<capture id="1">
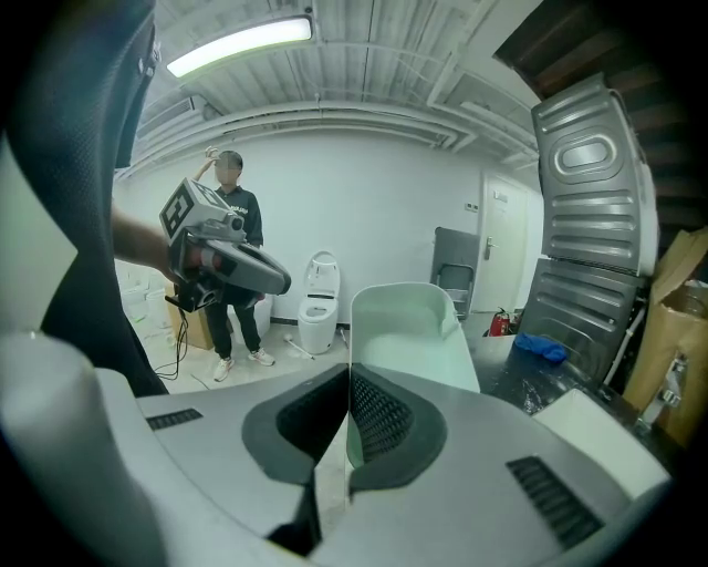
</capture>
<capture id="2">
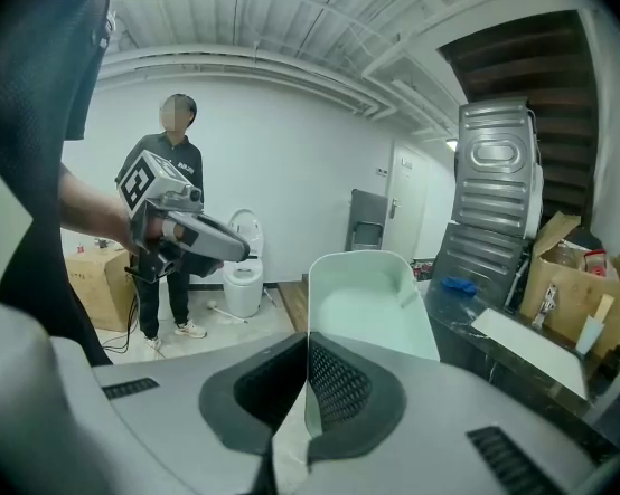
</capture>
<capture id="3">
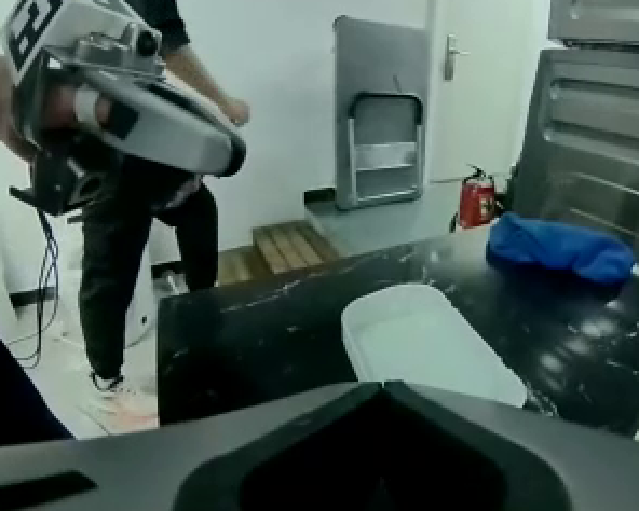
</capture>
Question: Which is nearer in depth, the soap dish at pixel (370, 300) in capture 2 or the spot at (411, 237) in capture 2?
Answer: The soap dish at pixel (370, 300) in capture 2

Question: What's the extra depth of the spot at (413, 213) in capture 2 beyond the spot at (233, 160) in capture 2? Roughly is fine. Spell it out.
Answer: One hundred eighteen centimetres

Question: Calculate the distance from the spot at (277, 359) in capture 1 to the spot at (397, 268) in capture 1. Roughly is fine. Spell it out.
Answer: One hundred sixty-seven centimetres

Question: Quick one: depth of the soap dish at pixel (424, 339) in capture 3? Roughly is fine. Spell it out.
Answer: Twenty-three centimetres

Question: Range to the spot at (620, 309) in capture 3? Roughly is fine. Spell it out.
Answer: Twenty-three centimetres

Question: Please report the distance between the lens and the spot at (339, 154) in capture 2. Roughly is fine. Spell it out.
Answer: Two hundred four centimetres

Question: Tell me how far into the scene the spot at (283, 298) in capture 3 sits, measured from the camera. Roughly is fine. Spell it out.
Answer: Twenty-nine centimetres

